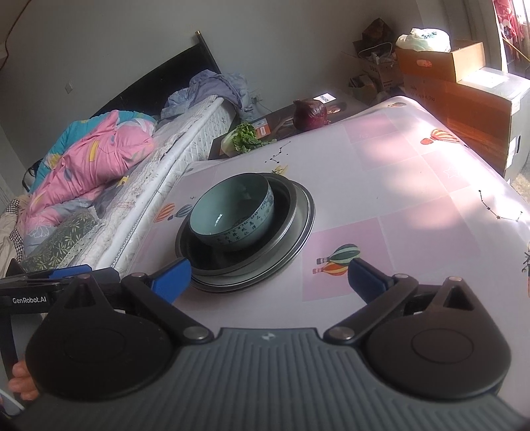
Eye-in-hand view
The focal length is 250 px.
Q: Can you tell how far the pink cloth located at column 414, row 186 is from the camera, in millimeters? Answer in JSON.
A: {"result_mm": 296}
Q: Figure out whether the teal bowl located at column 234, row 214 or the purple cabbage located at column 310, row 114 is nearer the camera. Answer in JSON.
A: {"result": "teal bowl"}
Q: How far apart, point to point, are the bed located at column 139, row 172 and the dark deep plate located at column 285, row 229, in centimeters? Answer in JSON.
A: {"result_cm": 64.6}
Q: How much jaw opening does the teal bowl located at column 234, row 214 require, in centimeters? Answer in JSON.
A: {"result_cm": 11.1}
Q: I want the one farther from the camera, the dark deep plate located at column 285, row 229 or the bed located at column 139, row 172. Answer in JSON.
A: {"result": "bed"}
